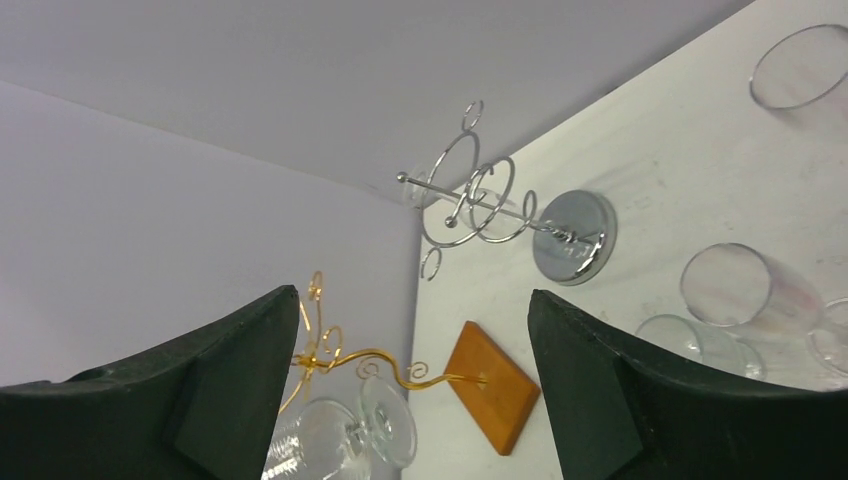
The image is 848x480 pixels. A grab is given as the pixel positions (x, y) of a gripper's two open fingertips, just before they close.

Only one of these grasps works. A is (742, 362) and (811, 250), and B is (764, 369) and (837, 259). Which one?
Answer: A

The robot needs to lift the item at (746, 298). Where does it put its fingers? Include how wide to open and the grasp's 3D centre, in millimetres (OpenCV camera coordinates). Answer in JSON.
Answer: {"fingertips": [[719, 346], [775, 242]], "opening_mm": 75, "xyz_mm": [212, 36, 279]}

